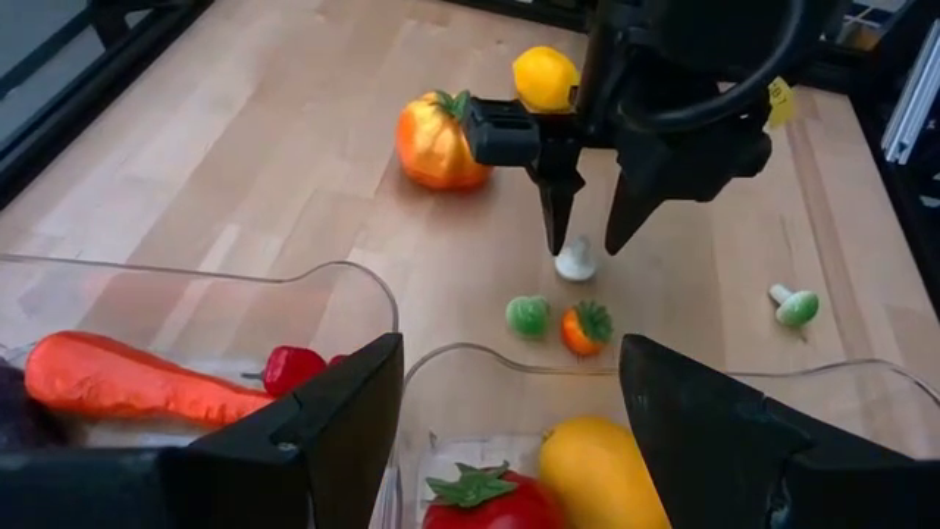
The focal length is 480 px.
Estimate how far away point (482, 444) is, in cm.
28.1
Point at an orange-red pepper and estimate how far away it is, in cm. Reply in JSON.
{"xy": [439, 143], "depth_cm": 34.4}
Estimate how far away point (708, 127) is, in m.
0.195
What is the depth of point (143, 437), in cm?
26.0
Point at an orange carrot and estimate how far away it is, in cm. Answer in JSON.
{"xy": [132, 373], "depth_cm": 24.8}
